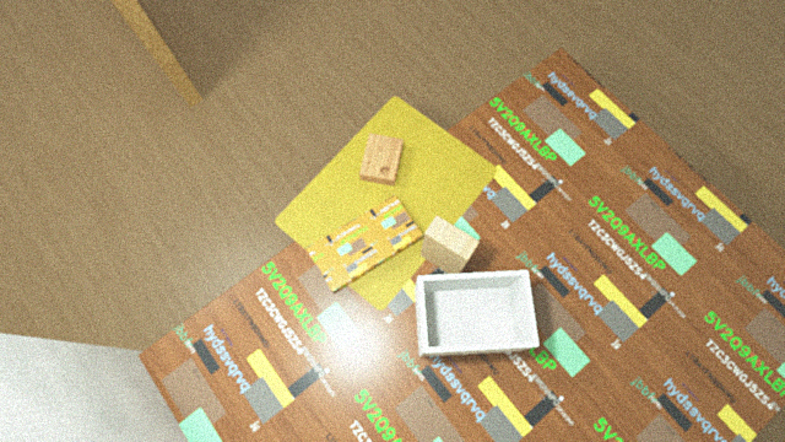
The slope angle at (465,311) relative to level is 0 degrees.
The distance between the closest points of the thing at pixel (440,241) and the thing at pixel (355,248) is 13 millimeters.
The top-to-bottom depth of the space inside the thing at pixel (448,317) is 106 millimeters.
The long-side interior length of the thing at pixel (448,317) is 158 millimeters.
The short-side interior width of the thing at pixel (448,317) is 101 millimeters.
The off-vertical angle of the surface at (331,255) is 90 degrees.
